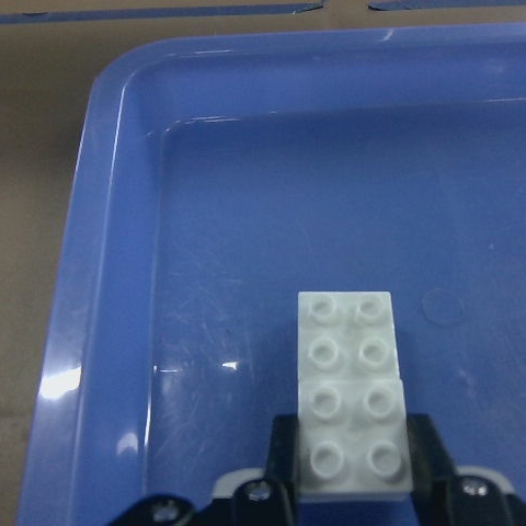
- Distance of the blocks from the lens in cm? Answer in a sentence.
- Its depth is about 15.5 cm.
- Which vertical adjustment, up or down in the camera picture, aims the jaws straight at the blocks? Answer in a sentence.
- The answer is up.
